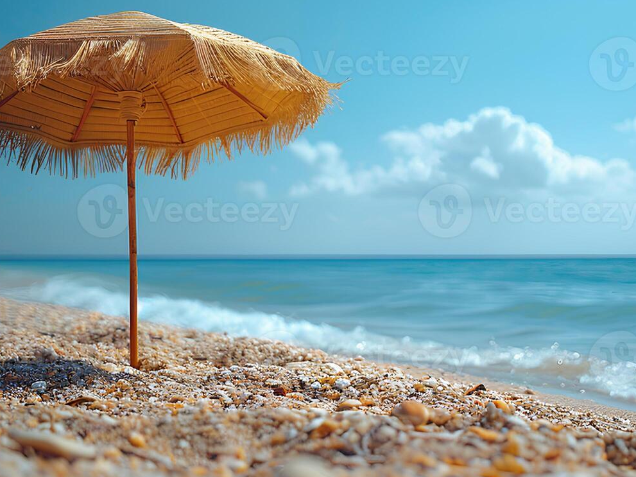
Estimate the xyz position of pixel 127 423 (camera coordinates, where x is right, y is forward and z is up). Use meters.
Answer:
(-0.68, 2.06, -0.67)

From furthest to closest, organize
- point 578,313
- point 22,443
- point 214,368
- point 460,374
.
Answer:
1. point 578,313
2. point 460,374
3. point 214,368
4. point 22,443

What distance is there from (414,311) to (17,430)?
973 cm

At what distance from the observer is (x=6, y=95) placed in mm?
4480

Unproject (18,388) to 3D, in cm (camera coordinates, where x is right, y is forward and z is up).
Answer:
(-185, 365, -95)

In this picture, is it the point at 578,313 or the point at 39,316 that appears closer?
the point at 39,316

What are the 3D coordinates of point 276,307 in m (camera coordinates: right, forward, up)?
(-0.90, 12.58, -1.62)

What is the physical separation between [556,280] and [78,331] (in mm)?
16625

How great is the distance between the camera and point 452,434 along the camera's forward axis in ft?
5.71

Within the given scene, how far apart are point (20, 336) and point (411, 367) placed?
378 cm

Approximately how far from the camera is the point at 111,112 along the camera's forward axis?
201 inches

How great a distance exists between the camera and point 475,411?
276 centimetres

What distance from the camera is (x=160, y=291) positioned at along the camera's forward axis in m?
17.4

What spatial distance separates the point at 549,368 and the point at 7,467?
5241 mm

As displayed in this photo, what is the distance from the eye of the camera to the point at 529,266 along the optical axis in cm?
3417

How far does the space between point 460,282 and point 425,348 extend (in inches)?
495

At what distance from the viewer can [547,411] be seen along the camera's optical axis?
323 centimetres

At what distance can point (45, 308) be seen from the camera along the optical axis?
9.66 m

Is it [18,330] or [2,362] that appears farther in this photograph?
[18,330]

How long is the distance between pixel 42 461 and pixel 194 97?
3.92 meters

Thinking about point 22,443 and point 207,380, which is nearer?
point 22,443

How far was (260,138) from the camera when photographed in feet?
16.1

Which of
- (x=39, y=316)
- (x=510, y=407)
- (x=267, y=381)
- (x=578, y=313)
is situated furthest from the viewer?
(x=578, y=313)
